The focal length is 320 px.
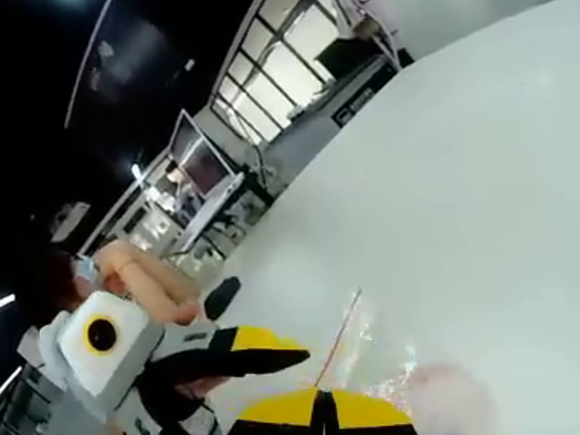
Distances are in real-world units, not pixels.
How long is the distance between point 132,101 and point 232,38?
14.358ft

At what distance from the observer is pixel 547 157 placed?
0.23 metres

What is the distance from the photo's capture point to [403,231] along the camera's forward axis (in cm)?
34.2

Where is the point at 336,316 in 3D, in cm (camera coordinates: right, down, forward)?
(4.8, 10.3, 32.0)

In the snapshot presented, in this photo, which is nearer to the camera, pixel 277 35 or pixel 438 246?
pixel 438 246

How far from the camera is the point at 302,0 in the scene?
11.184 ft

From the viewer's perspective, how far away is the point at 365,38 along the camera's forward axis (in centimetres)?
246.4

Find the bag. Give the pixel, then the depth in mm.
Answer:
(443, 405), 157 mm

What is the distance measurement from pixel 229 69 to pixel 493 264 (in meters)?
5.82

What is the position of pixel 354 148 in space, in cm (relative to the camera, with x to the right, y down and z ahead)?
(15.6, -16.9, 75.9)

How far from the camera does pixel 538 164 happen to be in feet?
0.77

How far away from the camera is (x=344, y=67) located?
3386 millimetres

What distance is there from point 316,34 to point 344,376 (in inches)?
170.95

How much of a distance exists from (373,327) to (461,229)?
0.12 meters

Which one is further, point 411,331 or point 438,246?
point 438,246

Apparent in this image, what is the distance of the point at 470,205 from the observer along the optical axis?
0.28 meters

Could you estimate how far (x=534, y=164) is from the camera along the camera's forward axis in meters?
0.24

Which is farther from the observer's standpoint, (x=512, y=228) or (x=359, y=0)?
(x=359, y=0)
